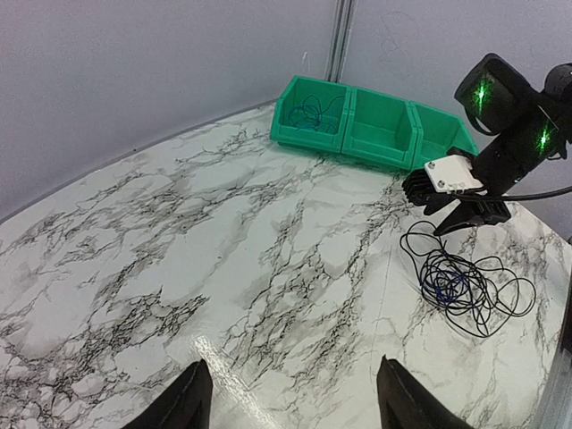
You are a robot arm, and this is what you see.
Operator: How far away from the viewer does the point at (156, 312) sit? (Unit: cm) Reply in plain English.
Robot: Roughly 29.3 cm from the viewpoint.
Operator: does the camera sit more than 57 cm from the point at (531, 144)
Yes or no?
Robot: No
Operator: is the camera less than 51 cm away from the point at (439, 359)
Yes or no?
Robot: Yes
